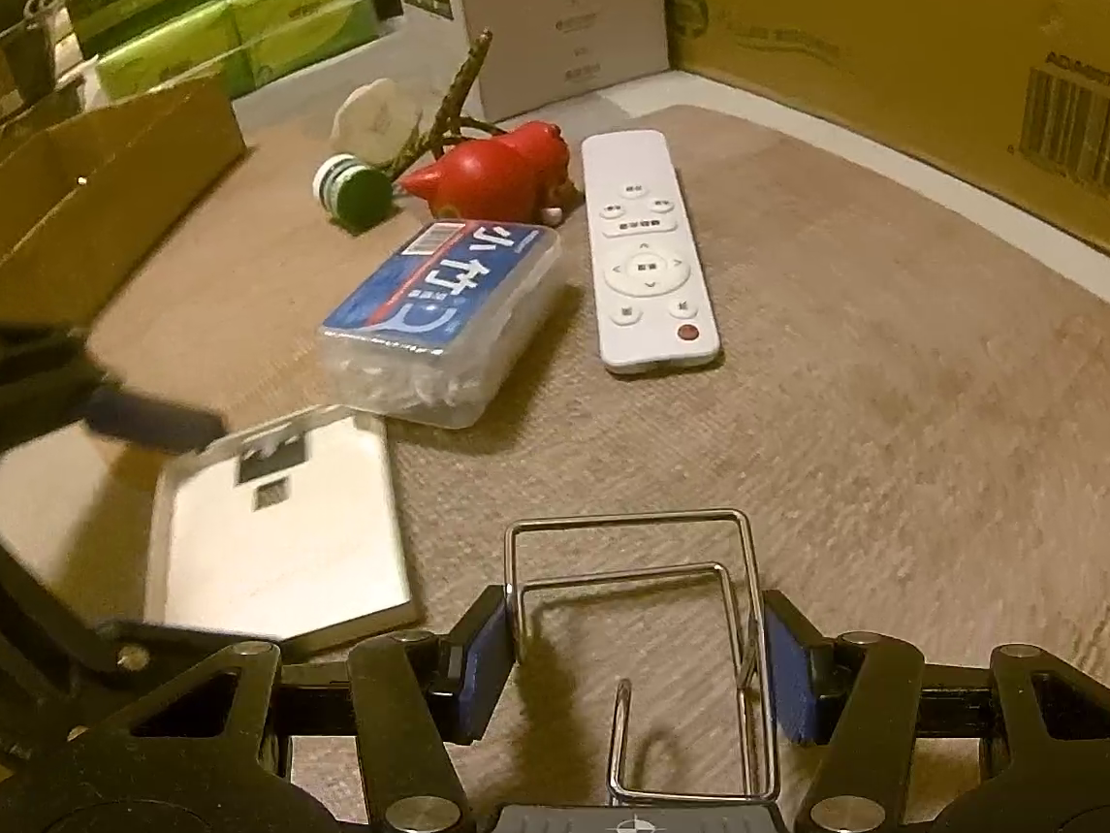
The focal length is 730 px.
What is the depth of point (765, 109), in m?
0.376
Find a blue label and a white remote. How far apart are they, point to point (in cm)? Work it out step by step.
Blue label: at (428, 287), depth ≈ 22.2 cm
White remote: at (649, 287), depth ≈ 25.0 cm
Gap across the image ≈ 7.1 cm
Depth gap = 25.0 - 22.2 = 2.8 cm
Total distance = sqrt(gap across the image^2 + depth gap^2) = sqrt(7.1^2 + 2.8^2) = 7.6 cm
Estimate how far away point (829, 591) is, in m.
0.176
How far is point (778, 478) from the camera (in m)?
0.202
